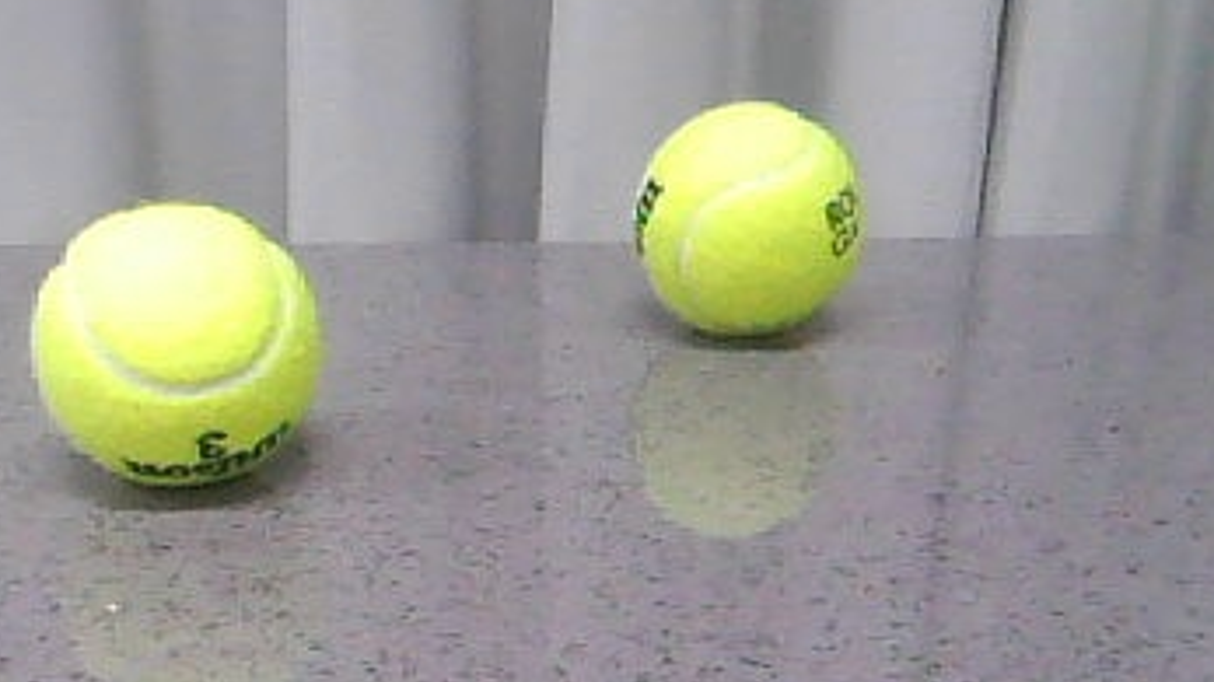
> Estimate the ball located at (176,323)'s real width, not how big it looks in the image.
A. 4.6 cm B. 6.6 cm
B
